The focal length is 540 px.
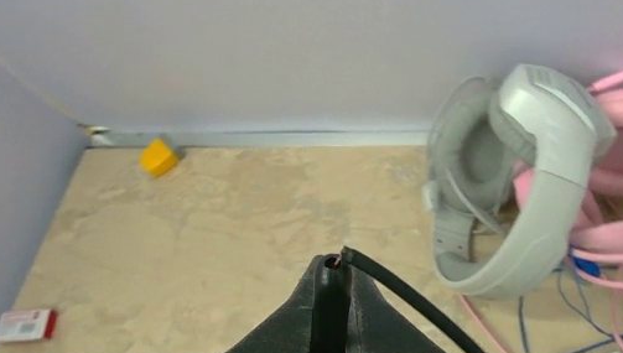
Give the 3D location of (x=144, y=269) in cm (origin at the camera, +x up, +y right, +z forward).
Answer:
(-11.5, -20.5, 66.7)

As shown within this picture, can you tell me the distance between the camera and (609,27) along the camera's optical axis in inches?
17.39

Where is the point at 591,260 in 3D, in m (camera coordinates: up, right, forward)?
(-0.060, 0.199, 0.367)

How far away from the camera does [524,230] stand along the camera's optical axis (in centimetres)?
37.0

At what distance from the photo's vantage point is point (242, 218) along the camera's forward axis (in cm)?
65.2

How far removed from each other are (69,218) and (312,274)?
72.0 cm

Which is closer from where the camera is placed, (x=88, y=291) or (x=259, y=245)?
(x=259, y=245)

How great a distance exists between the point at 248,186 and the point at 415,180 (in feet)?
0.690

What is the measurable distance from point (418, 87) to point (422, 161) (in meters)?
0.085

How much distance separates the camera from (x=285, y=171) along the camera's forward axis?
26.21 inches

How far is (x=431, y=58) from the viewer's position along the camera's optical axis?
52.9cm

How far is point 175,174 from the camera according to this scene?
73.2 centimetres

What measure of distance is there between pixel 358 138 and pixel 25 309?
1.583 feet

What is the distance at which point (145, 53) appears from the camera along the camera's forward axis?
0.649 m

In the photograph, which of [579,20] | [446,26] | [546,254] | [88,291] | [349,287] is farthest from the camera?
[88,291]

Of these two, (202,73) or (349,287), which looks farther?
(202,73)

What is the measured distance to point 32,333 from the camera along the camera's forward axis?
2.159 ft

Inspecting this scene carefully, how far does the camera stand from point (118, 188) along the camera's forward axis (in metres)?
0.759

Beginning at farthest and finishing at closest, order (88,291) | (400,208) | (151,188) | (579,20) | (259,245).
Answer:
(151,188), (88,291), (259,245), (400,208), (579,20)

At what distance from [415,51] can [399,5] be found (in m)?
0.056

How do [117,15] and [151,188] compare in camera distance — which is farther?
[151,188]

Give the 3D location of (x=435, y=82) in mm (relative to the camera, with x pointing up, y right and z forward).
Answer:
(96, 128, 555)

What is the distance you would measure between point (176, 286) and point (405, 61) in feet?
1.194
